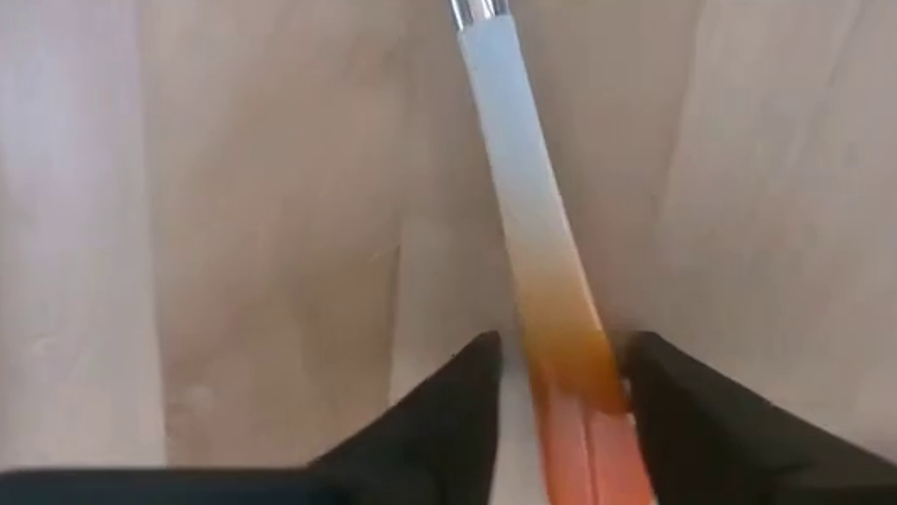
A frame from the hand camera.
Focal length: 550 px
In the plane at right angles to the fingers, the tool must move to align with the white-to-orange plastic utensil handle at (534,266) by 1 centimeter to the left and 3 centimeters up.
